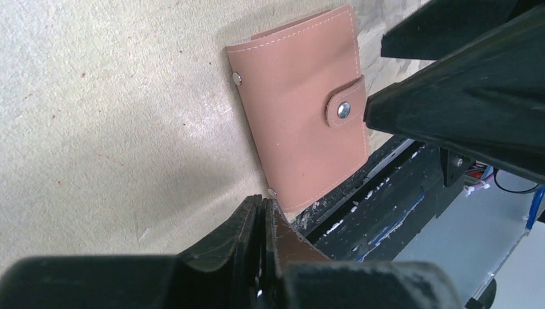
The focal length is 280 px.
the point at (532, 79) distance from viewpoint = 8 cm.
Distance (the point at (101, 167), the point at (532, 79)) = 16 cm.
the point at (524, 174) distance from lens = 9 cm.
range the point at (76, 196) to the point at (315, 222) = 17 cm.
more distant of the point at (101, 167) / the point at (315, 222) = The point at (315, 222).
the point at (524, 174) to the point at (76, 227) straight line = 17 cm.
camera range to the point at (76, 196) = 12 cm.
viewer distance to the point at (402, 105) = 10 cm.
